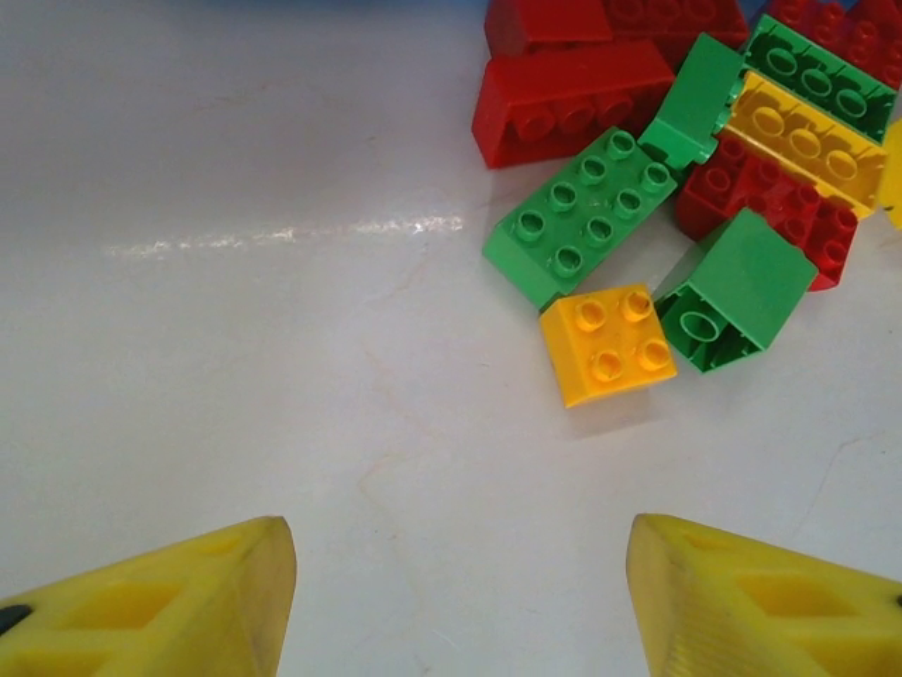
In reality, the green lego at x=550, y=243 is 30 mm wide.
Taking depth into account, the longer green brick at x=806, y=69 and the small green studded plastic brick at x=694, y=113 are 83 mm apart.
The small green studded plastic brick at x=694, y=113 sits 186 mm from the camera.
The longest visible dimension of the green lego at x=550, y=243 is 65 mm.
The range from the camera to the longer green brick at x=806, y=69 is 225 mm.
